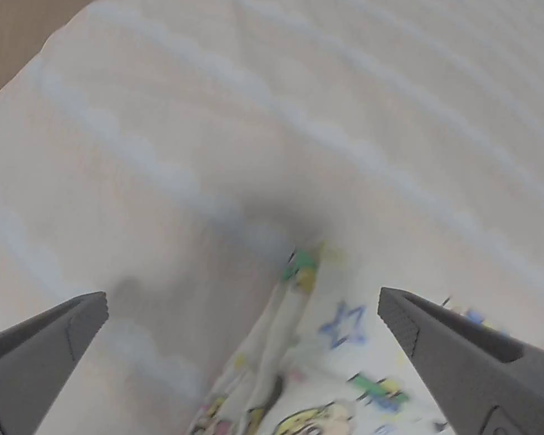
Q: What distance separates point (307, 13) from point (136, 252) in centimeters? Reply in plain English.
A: The distance from point (307, 13) to point (136, 252) is 21.2cm.
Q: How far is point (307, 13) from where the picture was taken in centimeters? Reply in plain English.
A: Judging by eye, point (307, 13) is 19.4cm from the camera.
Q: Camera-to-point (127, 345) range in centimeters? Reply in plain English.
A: From the lens, point (127, 345) is about 12.1cm away.
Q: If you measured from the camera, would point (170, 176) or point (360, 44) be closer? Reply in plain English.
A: Comparing point (170, 176) and point (360, 44), the smaller distance from the camera belongs to point (170, 176).
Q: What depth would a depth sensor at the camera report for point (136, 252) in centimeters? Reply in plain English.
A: Point (136, 252) sits 13.1cm from the camera.
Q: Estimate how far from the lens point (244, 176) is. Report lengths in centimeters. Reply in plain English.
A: The camera sees point (244, 176) at a depth of 15.2cm.
